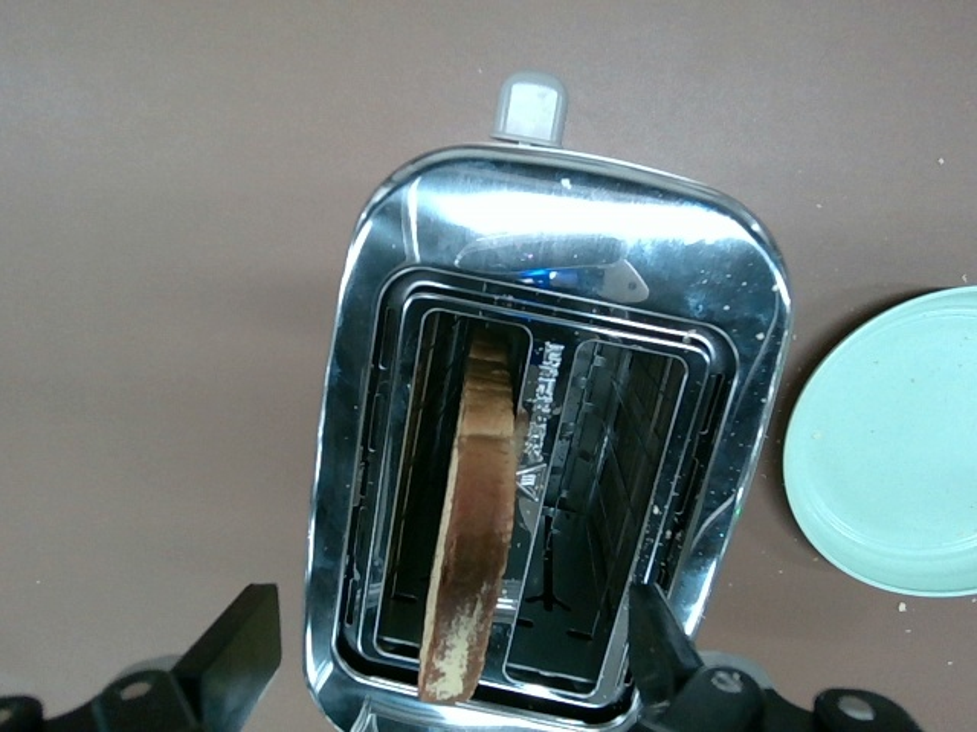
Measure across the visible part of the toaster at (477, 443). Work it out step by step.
Actual span ≈ 15.0 cm
Opposite edges: (322, 417), (746, 488)
Span in pixels = √((746 − 322)² + (488 − 417)²) = 430 px
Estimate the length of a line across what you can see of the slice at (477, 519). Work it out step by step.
Actual span ≈ 12.6 cm
Opposite edges: (447, 701), (505, 352)
Span in pixels = √((505 − 447)² + (701 − 352)²) = 354 px
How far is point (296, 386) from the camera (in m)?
0.40
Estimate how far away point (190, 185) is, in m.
0.37
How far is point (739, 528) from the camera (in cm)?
40.3
